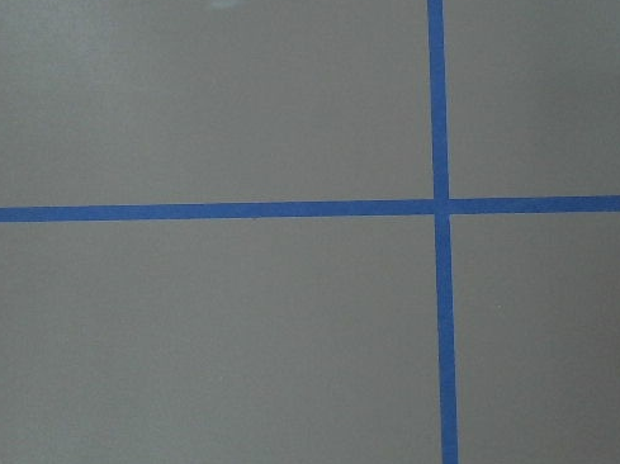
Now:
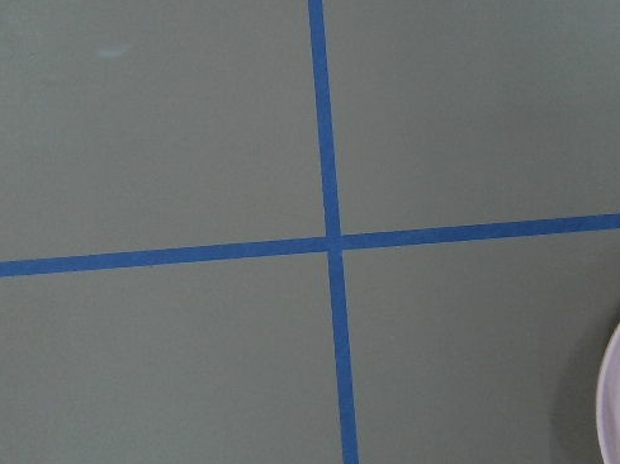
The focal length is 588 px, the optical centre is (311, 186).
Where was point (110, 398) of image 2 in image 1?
[207, 348]
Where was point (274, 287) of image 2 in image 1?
[377, 247]
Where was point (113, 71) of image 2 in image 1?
[224, 22]
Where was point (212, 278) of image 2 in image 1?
[314, 234]
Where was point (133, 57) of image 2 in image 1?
[245, 8]
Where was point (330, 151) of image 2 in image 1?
[442, 112]
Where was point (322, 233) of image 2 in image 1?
[430, 196]
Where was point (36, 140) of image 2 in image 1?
[145, 87]
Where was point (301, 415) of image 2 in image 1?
[399, 379]
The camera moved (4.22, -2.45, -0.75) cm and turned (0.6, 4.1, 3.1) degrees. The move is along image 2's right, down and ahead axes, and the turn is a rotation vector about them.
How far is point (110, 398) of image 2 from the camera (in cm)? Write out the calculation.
In image 1: (207, 348)
Lens distortion: small
Without the rotation = (207, 348) rotated by (-0.6, -4.1, -3.1) degrees = (172, 364)
Disparity in x = 172 - 110 = 62 px
Pixels from centre = 172 - 311 = -139 px
Depth = (focal length * move right - pixels from centre * move ahead) / disparity = (588 * 4.22 - (-139) * (-0.75)) / 62 = (2481.36 - 104.25) / 62 = 2377.11 / 62 = 38.3 cm
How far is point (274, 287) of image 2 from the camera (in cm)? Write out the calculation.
In image 1: (377, 247)
Lens distortion: small
Without the rotation = (377, 247) rotated by (-0.6, -4.1, -3.1) degrees = (338, 250)
Disparity in x = 338 - 274 = 64 px
Pixels from centre = 338 - 311 = 27 px
Depth = (focal length * move right - pixels from centre * move ahead) / disparity = (588 * 4.22 - 27 * (-0.75)) / 64 = (2481.36 - (-20.25)) / 64 = 2501.61 / 64 = 39.1 cm
